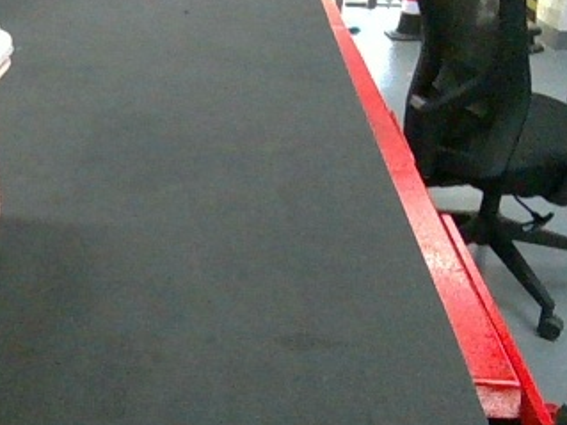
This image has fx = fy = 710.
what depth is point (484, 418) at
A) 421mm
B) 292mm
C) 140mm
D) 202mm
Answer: A) 421mm
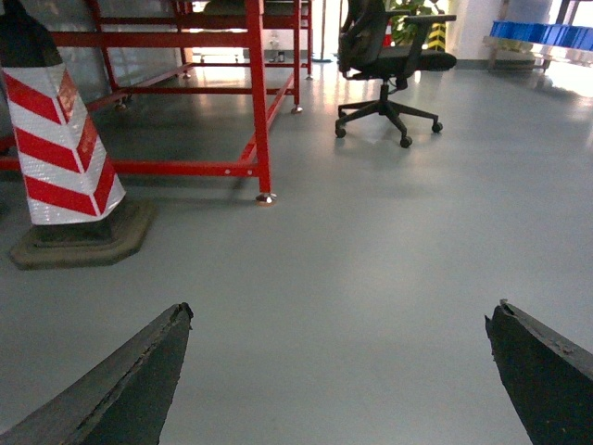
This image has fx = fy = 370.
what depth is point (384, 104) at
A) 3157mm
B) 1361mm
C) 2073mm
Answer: C) 2073mm
